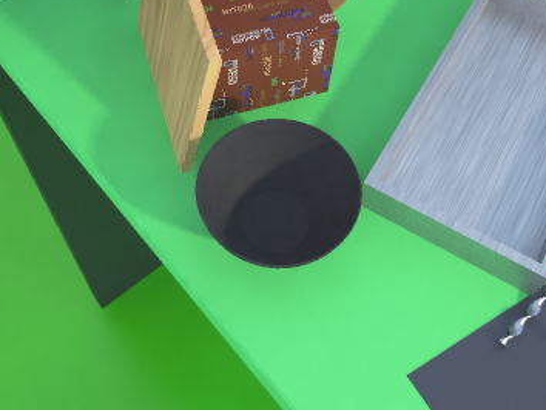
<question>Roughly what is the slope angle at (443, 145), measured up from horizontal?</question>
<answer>0°</answer>
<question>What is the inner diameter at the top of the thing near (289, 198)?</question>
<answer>10.3 cm</answer>
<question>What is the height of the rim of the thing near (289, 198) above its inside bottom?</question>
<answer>4.8 cm</answer>
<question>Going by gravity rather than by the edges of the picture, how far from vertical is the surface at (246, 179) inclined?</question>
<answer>37°</answer>
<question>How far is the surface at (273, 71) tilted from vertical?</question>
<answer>0°</answer>
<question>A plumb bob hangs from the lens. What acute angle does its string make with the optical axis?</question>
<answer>26°</answer>
